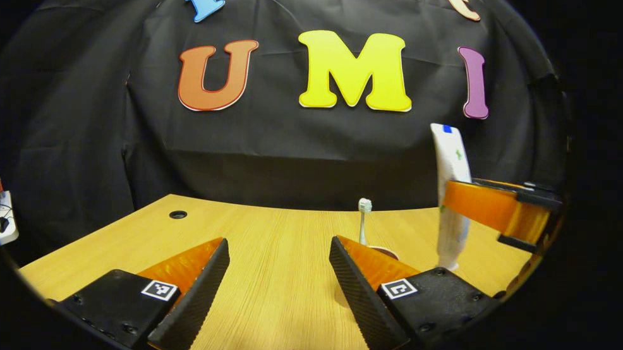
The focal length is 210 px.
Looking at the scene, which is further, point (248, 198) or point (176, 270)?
point (248, 198)

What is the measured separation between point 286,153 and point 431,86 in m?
0.52

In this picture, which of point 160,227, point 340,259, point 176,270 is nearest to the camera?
point 176,270

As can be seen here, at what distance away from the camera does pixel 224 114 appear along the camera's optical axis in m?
0.54

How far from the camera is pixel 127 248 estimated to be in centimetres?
25.2

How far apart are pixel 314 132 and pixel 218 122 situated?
29.2cm

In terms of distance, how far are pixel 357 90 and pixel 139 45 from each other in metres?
0.84

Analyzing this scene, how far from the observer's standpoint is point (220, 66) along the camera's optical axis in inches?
20.39

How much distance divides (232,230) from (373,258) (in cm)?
38.9

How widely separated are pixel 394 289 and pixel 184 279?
0.11 m

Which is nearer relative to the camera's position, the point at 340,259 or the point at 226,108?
the point at 340,259

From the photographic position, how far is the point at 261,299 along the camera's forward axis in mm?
242

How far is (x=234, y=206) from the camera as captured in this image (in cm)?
55.3

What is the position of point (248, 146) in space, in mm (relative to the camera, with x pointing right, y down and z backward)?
(-180, -91, -554)

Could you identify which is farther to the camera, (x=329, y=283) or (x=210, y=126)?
(x=210, y=126)

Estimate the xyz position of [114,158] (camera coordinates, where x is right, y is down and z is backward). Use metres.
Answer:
(-0.697, -0.047, -0.463)

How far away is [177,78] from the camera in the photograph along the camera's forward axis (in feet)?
1.68

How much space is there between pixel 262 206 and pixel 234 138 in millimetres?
251

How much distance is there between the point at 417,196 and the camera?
1.961ft

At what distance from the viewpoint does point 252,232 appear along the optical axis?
0.43 metres

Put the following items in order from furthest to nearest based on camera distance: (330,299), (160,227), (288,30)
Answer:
(288,30), (160,227), (330,299)

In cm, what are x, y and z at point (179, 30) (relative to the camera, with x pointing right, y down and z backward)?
(-48.7, -63.6, -45.8)

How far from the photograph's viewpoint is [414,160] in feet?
1.84
